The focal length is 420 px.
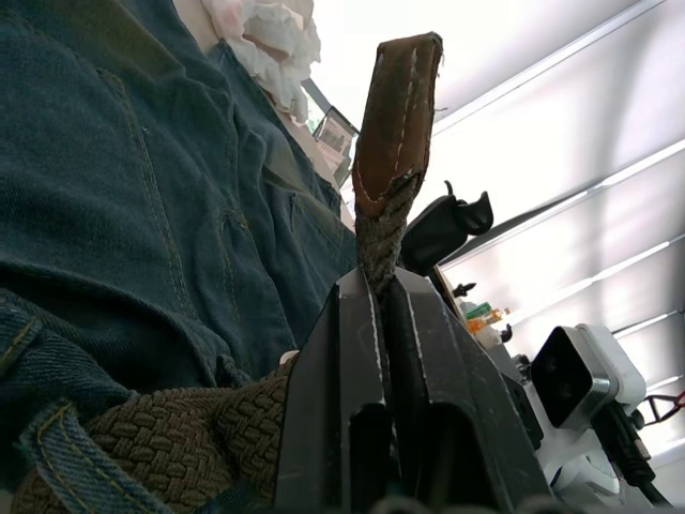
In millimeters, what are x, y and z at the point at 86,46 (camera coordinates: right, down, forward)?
(-148, -122, 241)

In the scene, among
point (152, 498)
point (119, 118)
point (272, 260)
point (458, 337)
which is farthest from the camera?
point (272, 260)

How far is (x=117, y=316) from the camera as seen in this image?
163 mm

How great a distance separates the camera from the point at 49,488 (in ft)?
0.29

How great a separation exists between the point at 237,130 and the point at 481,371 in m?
0.34

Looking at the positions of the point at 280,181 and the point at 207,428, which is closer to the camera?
the point at 207,428

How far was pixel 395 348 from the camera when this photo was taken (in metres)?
0.07

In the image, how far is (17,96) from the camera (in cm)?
17.6

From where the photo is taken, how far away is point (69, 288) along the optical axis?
0.15m

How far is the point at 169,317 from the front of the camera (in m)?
0.17

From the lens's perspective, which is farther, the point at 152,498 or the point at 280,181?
the point at 280,181

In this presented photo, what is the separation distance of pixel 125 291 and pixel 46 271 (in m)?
0.03

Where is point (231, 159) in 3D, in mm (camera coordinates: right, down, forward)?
(-87, -77, 336)

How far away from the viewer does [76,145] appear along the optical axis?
19.5 centimetres

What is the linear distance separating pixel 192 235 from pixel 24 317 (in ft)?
0.42

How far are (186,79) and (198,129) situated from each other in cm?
3.9

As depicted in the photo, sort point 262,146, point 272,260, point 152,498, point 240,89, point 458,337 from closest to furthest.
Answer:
point 458,337 < point 152,498 < point 272,260 < point 262,146 < point 240,89

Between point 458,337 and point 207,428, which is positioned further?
point 207,428

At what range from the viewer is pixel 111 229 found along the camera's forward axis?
18.8 centimetres

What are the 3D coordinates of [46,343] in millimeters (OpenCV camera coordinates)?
(-83, 25, 118)

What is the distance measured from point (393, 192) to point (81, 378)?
101 millimetres

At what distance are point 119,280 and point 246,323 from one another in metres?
0.08

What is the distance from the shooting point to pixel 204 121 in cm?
32.1
